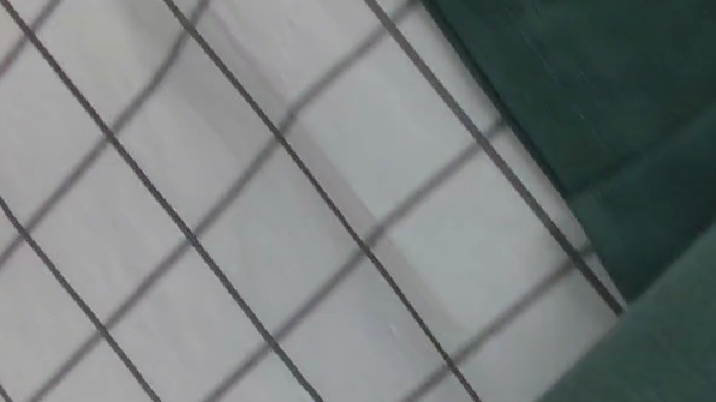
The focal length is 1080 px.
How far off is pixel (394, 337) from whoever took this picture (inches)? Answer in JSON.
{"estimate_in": 12.1}
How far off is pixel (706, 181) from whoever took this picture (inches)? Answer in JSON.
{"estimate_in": 10.4}
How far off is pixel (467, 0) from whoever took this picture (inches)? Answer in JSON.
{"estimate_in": 11.3}
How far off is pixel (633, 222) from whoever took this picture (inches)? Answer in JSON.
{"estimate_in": 10.7}
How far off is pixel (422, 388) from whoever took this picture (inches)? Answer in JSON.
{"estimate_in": 12.0}
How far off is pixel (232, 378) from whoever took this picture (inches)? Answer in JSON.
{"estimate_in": 13.1}
